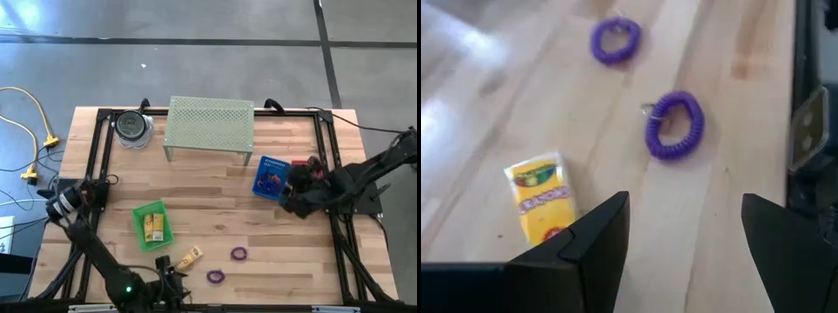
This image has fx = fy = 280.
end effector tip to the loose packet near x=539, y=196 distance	106 mm
